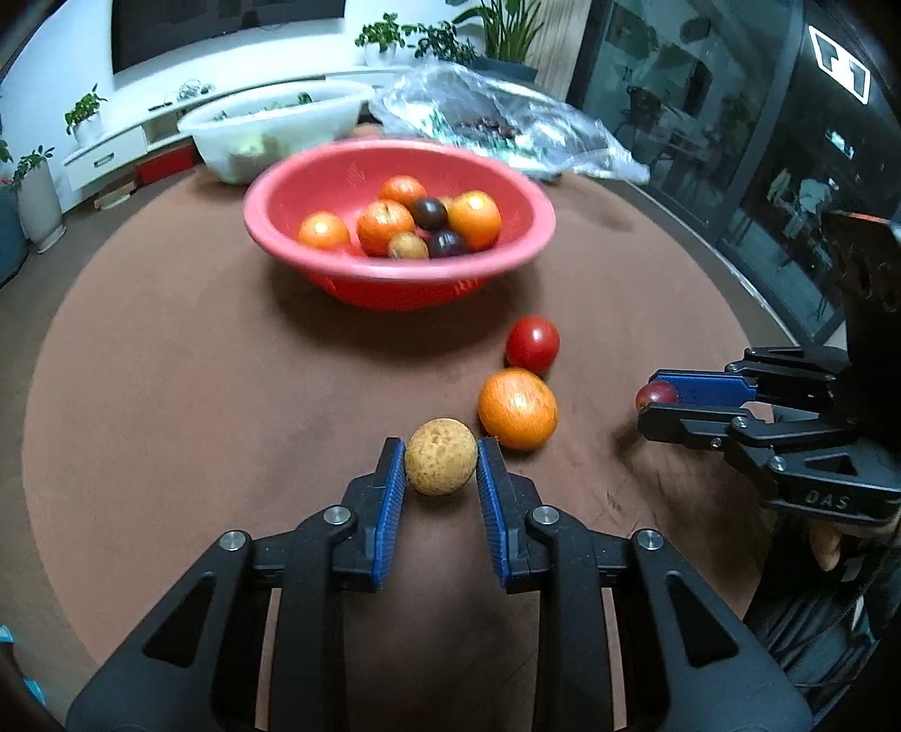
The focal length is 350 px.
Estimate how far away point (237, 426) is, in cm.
14.6
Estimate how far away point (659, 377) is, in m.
0.152
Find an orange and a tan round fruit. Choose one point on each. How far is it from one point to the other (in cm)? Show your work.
Orange: at (517, 407), depth ≈ 14.3 cm
Tan round fruit: at (442, 451), depth ≈ 11.1 cm
Difference across the image ≈ 3.3 cm
Depth difference = 14.3 - 11.1 = 3.2 cm
Distance = √(difference across the image² + depth difference²) = √(3.3² + 3.2²) = 4.6 cm
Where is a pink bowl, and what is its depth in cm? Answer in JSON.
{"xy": [339, 179], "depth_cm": 24.4}
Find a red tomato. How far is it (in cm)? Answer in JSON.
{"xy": [533, 342], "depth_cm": 16.9}
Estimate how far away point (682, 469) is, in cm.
16.1
